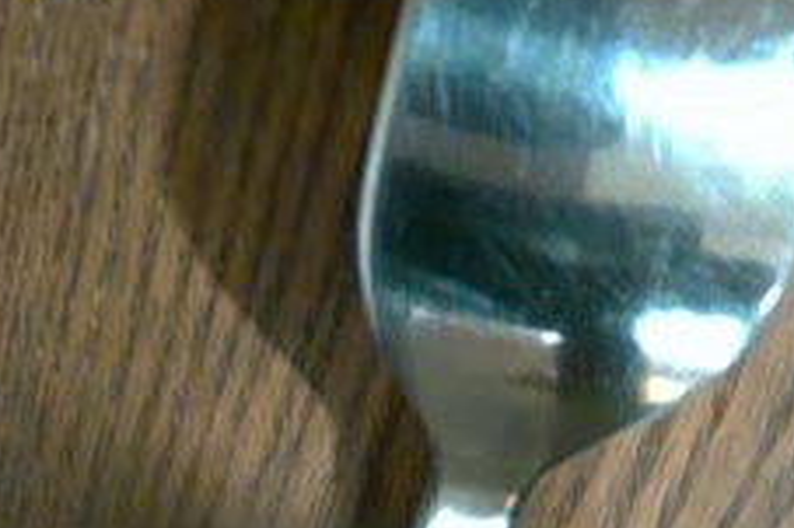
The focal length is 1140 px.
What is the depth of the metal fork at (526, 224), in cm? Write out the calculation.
Actual span ≈ 2.6 cm
Edge pixels: (365, 192), (783, 275)
Apparent span = √((783 - 365)² + (275 - 192)²) = 426 px
Distance from the camera = focal length · actual span / apparent span = 1140 · 2.6 / 426 = 7.0 cm
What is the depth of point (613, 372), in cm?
7.2
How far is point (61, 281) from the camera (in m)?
0.085
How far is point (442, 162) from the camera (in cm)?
6.6
